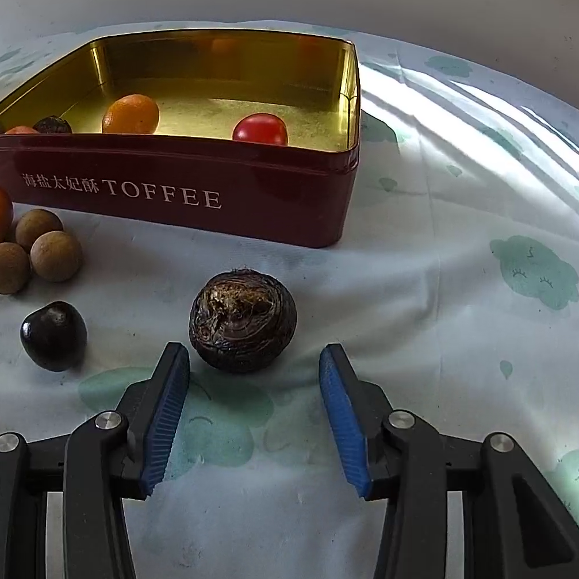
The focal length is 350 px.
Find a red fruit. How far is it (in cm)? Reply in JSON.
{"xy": [260, 129], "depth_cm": 18.3}
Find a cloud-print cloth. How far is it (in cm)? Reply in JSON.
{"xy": [543, 148], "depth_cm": 24.0}
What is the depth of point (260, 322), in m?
0.114
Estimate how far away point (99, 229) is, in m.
0.172
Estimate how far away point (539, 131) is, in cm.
26.3
